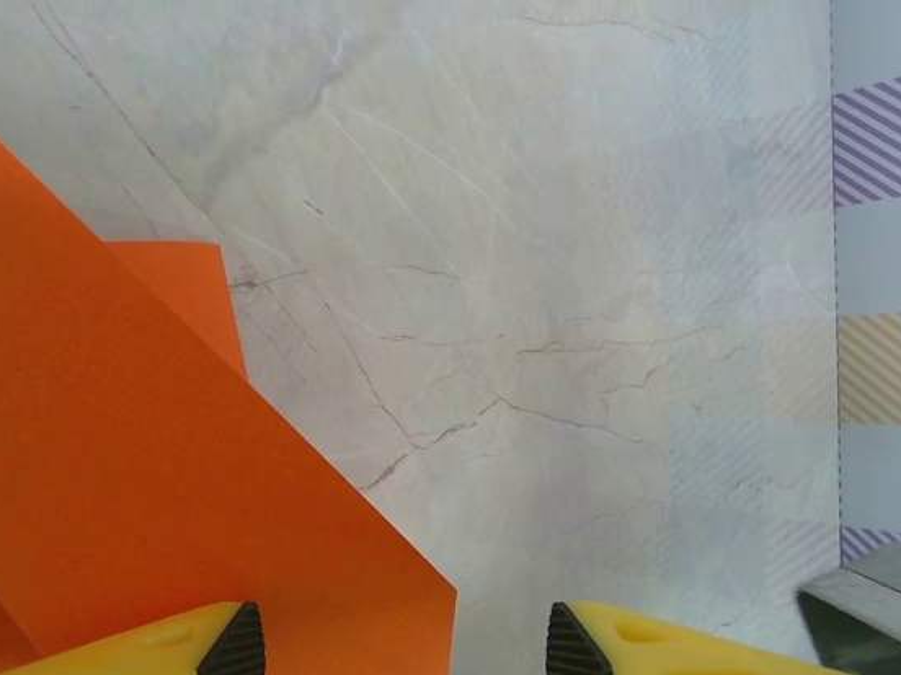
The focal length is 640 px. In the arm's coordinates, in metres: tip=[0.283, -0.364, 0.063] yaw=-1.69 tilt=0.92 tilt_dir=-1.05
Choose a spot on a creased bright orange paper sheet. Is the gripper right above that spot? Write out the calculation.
Creased bright orange paper sheet: at (108, 473)
Spot straight below the gripper: (322, 609)
Gap right in the picture ≈ -0.032 m
Gap up in the picture ≈ 0.024 m
Picture right, in the arm's axes = (cos(yaw), sin(yaw)) = (cos(-1.69), sin(-1.69)) = (-0.119, -0.993)
Picture up, in the arm's axes = (-sin(yaw), cos(yaw)) = (0.993, -0.119)
Move = gap right × picture right + gap up × picture up = -0.032 × (-0.119, -0.993) + 0.024 × (0.993, -0.119) = (0.028, 0.029) m
New position = tip + move = (0.283, -0.364) + (0.028, 0.029) = (0.311, -0.335) m
Distance to move = √(0.028² + 0.029²) = 0.040 m
Lined up (within 0.02 m)? 0.040 ≥ 0.02, so no
